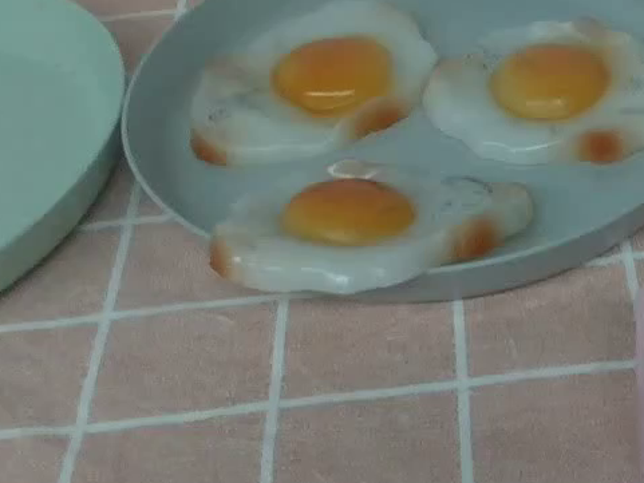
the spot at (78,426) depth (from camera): 0.314 metres
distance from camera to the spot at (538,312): 0.311 metres
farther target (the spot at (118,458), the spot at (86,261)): The spot at (86,261)
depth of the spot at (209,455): 0.297 metres
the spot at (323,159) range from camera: 0.372 metres
